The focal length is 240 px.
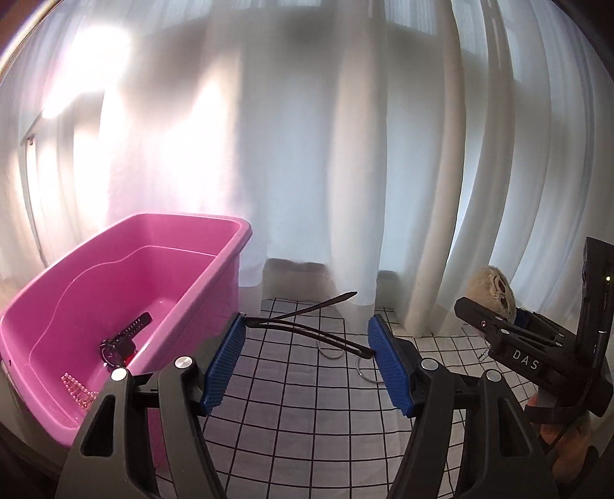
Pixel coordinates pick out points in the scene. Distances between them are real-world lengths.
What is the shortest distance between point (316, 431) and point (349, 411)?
0.186ft

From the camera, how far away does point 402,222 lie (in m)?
0.408

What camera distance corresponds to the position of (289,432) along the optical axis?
0.243 m

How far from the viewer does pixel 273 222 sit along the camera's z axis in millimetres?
430

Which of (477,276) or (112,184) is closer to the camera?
(477,276)

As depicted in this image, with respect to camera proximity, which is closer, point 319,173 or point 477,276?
point 477,276

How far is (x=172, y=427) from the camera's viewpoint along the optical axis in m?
0.044

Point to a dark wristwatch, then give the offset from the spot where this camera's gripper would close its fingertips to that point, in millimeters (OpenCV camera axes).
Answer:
(122, 342), offset (-277, 93, 124)

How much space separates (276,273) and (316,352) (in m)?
0.175

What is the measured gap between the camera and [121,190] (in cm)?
31.3

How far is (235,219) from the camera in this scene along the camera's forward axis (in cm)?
34.3

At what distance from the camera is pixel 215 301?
0.256m

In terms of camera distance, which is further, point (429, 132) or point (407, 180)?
point (407, 180)

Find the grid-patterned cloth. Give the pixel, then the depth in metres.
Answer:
[292, 415], 0.266 metres

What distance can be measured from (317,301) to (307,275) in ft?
0.217

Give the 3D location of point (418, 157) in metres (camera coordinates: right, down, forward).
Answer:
(0.186, -0.166, 0.339)

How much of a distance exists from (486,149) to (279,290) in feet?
1.537

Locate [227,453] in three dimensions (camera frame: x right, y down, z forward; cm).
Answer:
(-9.8, 23.8, 20.1)

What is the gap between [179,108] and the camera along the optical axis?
1.050 feet
